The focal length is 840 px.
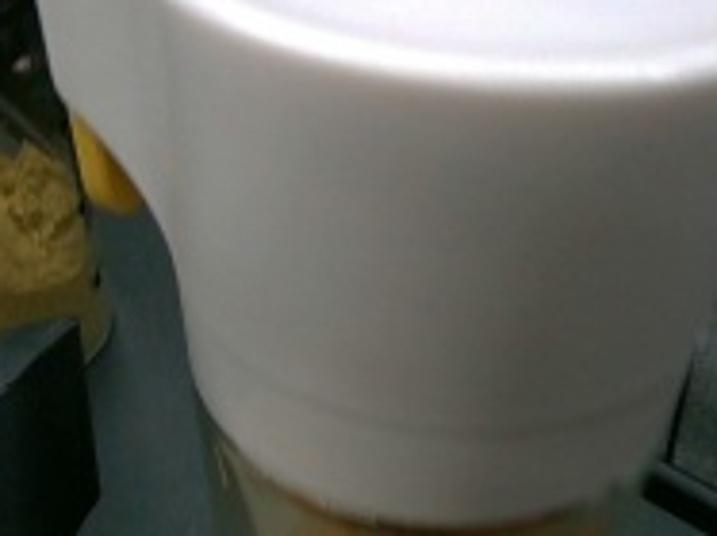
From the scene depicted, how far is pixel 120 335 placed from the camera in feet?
0.748

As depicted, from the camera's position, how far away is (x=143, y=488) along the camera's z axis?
19.1 centimetres

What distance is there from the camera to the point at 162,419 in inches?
8.11

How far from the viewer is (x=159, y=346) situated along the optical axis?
0.226m

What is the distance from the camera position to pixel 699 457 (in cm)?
140.0

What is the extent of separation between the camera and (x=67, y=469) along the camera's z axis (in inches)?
3.35

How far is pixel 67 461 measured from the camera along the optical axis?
0.085 metres
